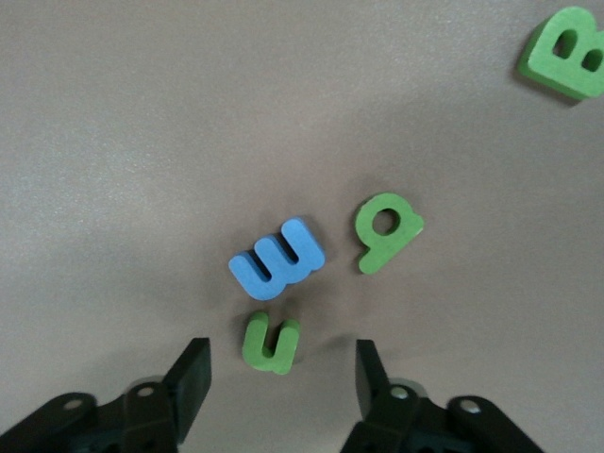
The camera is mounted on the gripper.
**Relative to the gripper, how far over to the left or right is the small green letter located at (382, 245) in mm?**
42 millimeters to the right

**How far away does the small green letter located at (382, 245) sit from the point where this was shot in mm?**
148 millimeters

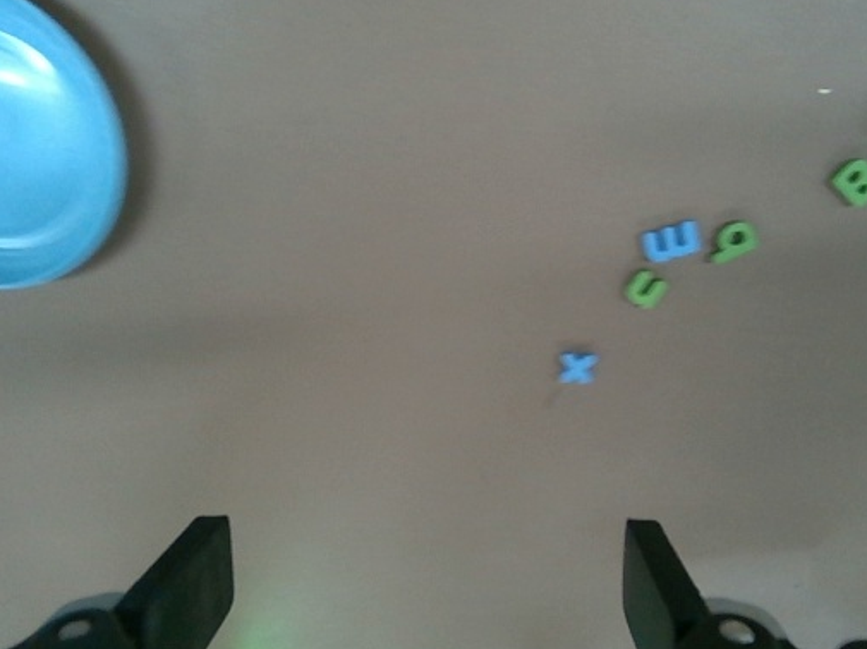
**Relative to the gripper, how far over to the left or right is the small green letter located at (854, 181) in mm?**
284 millimeters to the right

**How far away does the blue X-shaped letter located at (579, 364) sit from the point where this was shot in mm?**
509 millimeters

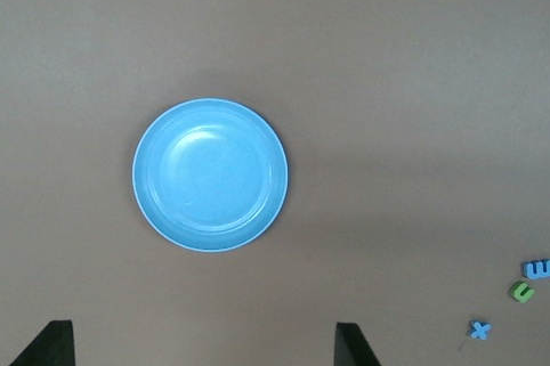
**How far away does the blue plate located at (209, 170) sit from the point where this was shot in mm?**
586 millimeters

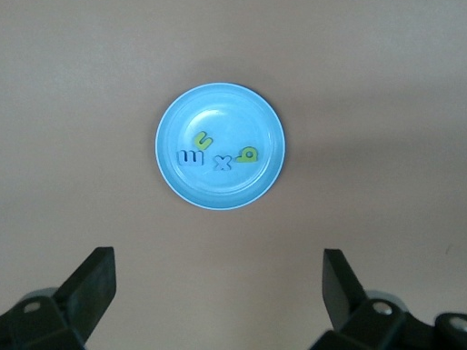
**How far away does the blue plate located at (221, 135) sit from the point where this was shot in mm?**
561 millimeters

